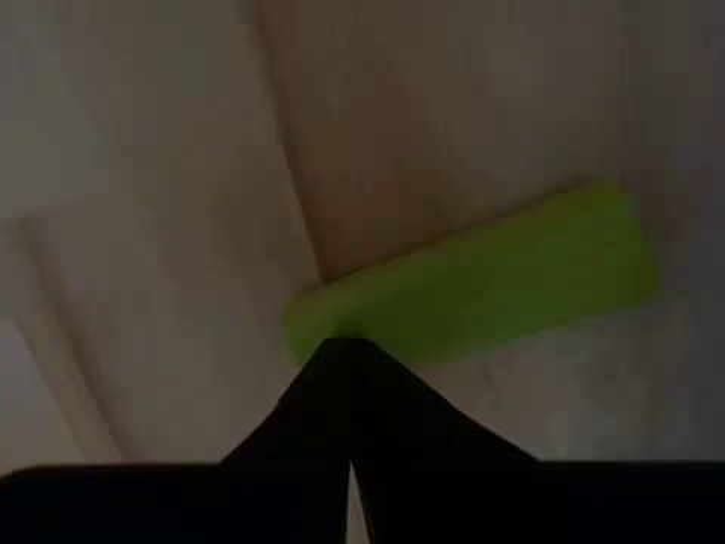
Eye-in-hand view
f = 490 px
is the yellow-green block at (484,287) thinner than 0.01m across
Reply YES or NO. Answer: NO
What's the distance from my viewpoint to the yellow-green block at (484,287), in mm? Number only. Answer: 105
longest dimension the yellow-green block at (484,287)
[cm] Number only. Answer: 7.8
